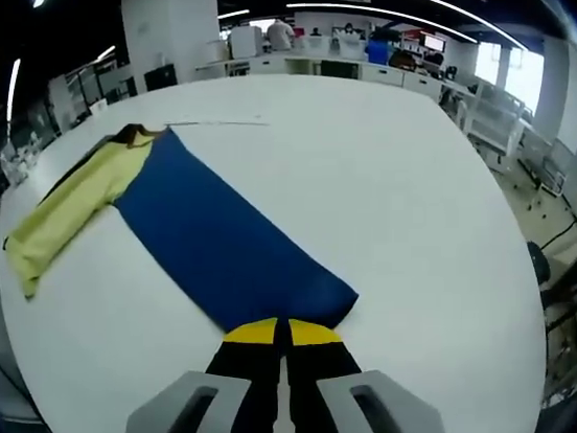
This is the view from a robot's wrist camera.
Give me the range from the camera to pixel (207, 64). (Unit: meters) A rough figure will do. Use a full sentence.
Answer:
Pixel (207, 64) lies at roughly 2.08 m from the camera.
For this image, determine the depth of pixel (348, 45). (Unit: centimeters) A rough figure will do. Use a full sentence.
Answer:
From where the picture was taken, pixel (348, 45) is about 164 cm away.
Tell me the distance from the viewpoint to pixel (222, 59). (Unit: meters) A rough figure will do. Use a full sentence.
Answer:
From the viewpoint of this photo, pixel (222, 59) is 2.07 m away.
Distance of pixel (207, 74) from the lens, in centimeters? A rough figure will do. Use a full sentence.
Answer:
Along the camera's viewing axis, pixel (207, 74) is 256 cm out.
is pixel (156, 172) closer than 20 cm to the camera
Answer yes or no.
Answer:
no
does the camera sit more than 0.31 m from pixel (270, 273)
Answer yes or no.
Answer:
no
